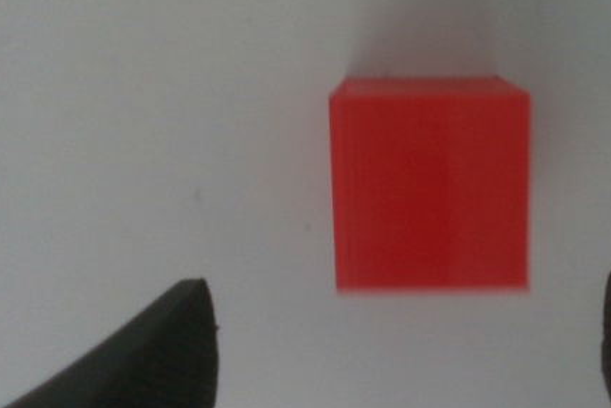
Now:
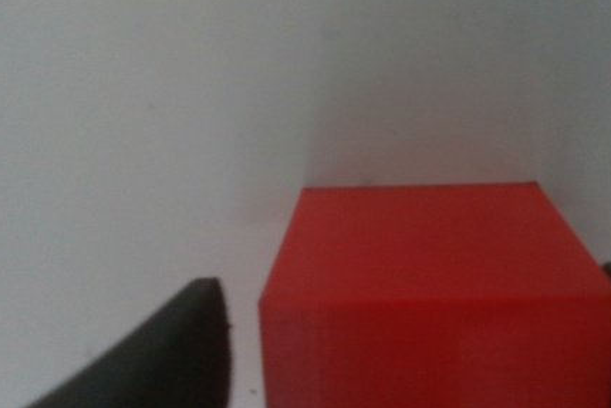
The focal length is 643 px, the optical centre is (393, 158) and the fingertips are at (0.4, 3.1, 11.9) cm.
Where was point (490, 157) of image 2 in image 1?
[467, 58]
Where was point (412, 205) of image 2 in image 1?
[415, 83]
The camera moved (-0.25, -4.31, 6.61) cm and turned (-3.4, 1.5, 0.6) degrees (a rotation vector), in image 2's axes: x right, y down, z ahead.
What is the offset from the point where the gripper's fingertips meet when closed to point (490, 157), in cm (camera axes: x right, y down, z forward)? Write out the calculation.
In image 1: (467, 58)
Lens distortion: small
With the camera's turn undone = (467, 58) rotated by (3.4, -1.5, -0.6) degrees = (449, 18)
Disparity in y = 18 - 157 = -139 px
Pixels from centre = 18 - 158 = -140 px
Depth = (focal length · move down - pixels from centre · move ahead) / disparity = (643 · (-4.31) - (-140) · 6.61) / (-139) = (-2771.33 - (-925.4)) / (-139) = -1845.93 / (-139) = 13.3 cm
Right of the camera = (x - centre x) · depth / focal length = (490 - 393) · 13.3 / 643 = 2.0 cm
Down from the camera = (y - centre y) · depth / focal length = (157 - 158) · 13.3 / 643 = 0.0 cm
From the fingertips = (right, down, depth) - fingertips = (2.0, 0.0, 13.3) - (0.4, 3.1, 11.9) = (1.6, -3.1, 1.4) cm
Between the fingers? no
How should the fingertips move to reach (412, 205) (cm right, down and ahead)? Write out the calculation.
In image 1: (415, 83)
Lens distortion: small
With the camera's turn undone = (415, 83) rotated by (3.4, -1.5, -0.6) degrees = (397, 44)
Disparity in y = 44 - 205 = -161 px
Pixels from centre = 44 - 158 = -114 px
Depth = (focal length · move down - pixels from centre · move ahead) / disparity = (643 · (-4.31) - (-114) · 6.61) / (-161) = (-2771.33 - (-753.54)) / (-161) = -2017.79 / (-161) = 12.5 cm
Right of the camera = (x - centre x) · depth / focal length = (412 - 393) · 12.5 / 643 = 0.4 cm
Down from the camera = (y - centre y) · depth / focal length = (205 - 158) · 12.5 / 643 = 0.9 cm
From the fingertips = (right, down, depth) - fingertips = (0.4, 0.9, 12.5) - (0.4, 3.1, 11.9) = (0.0, -2.2, 0.6) cm
Between the fingers? no
